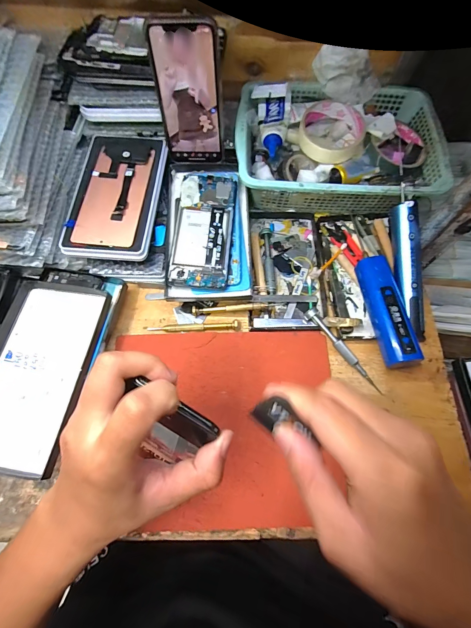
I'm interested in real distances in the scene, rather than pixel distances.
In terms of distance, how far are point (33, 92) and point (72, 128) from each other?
0.076 meters

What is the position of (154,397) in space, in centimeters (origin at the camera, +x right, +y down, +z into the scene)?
(-4.5, 4.7, 17.4)

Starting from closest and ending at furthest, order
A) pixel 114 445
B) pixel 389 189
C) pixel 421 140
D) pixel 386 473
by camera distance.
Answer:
pixel 386 473 → pixel 114 445 → pixel 389 189 → pixel 421 140

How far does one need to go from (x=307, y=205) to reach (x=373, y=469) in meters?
0.361

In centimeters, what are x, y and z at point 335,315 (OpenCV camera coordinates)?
(12.5, 0.2, 38.6)

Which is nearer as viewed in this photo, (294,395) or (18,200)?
(294,395)

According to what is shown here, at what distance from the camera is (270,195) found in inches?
16.46

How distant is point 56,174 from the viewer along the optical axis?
365 mm

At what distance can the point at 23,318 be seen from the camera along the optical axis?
1.152ft

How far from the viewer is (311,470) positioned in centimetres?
17.6

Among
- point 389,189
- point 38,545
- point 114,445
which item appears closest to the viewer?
point 114,445

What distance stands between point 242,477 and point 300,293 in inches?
8.88

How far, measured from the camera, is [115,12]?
0.370m

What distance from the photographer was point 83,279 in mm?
374

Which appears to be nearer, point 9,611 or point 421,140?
point 9,611

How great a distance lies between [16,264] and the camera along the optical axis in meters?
0.356

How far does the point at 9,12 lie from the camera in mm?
366

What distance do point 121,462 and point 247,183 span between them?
33.3 centimetres

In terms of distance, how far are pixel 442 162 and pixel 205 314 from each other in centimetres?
35.7

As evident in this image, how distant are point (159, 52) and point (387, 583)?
1.528ft

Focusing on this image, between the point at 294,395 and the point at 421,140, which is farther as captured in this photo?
the point at 421,140

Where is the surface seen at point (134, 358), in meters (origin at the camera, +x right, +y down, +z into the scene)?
(-0.066, 0.029, 0.203)

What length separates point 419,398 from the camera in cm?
35.9
